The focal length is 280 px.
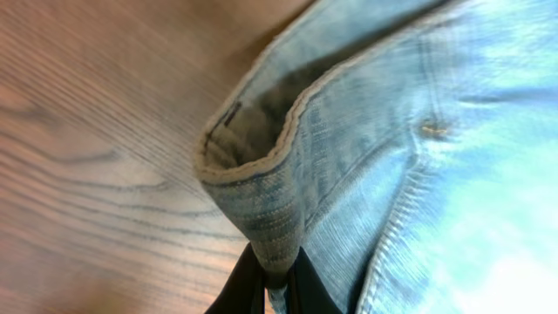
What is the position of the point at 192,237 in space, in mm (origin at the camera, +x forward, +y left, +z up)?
(168, 52, -47)

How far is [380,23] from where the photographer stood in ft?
0.386

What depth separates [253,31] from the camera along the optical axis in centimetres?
13.0

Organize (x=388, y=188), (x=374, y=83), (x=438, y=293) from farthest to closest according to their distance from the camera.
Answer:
(x=438, y=293) → (x=388, y=188) → (x=374, y=83)

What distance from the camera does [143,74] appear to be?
13.3 centimetres

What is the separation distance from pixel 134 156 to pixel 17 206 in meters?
0.072

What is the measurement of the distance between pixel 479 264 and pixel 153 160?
0.204 meters

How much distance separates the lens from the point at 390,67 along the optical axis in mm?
120

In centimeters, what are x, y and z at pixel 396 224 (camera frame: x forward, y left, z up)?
(15.5, -6.4, -3.6)

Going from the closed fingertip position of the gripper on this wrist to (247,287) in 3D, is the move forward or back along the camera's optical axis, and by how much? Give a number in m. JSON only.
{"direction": "back", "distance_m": 0.031}

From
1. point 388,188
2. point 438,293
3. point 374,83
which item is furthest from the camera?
point 438,293

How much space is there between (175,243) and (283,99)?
10.8 cm

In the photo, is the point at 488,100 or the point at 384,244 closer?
the point at 488,100

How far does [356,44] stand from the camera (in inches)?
4.74

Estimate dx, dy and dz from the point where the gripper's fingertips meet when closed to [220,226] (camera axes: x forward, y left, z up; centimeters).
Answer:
(7.1, 3.4, -0.6)

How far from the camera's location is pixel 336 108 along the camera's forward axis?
12.1 centimetres

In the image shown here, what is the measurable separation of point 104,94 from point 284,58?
3.48 inches

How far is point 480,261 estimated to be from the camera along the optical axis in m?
0.175

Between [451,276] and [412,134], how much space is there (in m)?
0.106

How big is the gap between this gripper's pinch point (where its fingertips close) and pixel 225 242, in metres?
0.084

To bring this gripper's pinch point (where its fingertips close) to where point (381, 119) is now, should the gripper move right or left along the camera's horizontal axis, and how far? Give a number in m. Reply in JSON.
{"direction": "right", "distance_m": 0.047}

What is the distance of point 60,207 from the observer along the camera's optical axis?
0.155m

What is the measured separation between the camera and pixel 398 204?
14.9cm

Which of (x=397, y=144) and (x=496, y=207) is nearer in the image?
(x=397, y=144)

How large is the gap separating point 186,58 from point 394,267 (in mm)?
160

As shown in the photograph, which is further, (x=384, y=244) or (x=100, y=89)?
(x=384, y=244)

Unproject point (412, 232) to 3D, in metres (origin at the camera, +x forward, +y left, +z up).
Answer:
(0.158, -0.074, -0.042)
